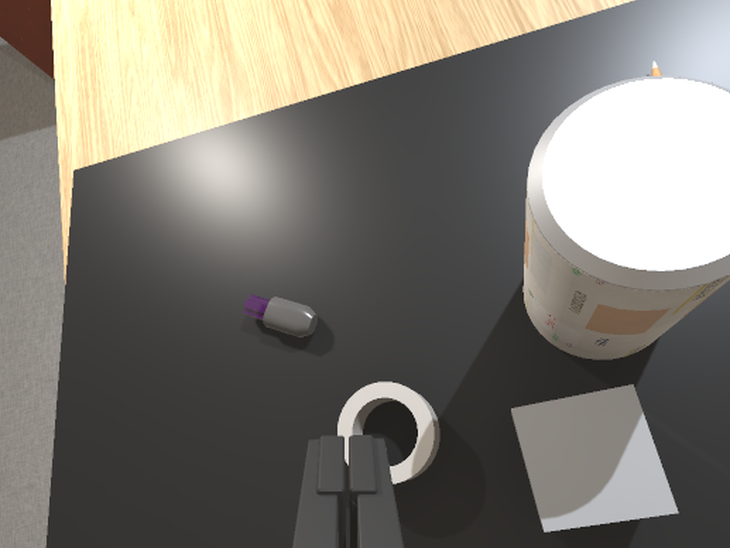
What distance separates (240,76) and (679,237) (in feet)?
1.019

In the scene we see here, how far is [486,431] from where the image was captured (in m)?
0.251

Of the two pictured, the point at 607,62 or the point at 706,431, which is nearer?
the point at 706,431

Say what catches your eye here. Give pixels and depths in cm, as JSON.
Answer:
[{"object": "cube", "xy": [592, 459], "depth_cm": 19.5}, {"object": "plug", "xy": [283, 315], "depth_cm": 28.4}, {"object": "can", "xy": [647, 209], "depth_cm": 14.4}]

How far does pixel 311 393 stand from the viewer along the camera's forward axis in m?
0.280

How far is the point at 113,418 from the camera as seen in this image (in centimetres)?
30.9

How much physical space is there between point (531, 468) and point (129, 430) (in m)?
0.231

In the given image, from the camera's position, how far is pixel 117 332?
32.8cm

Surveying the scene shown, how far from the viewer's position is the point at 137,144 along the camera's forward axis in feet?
1.227

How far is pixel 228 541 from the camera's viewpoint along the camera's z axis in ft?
0.875

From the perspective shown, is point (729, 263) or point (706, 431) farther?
point (706, 431)

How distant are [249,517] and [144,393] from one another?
100mm

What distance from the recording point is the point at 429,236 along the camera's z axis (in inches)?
11.44

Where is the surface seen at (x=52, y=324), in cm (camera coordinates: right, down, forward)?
(-78.5, 12.7, 128.0)

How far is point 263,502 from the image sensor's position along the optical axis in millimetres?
268

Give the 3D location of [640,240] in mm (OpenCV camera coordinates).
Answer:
(73, -9, 141)

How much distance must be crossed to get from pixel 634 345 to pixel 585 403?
3.4 centimetres
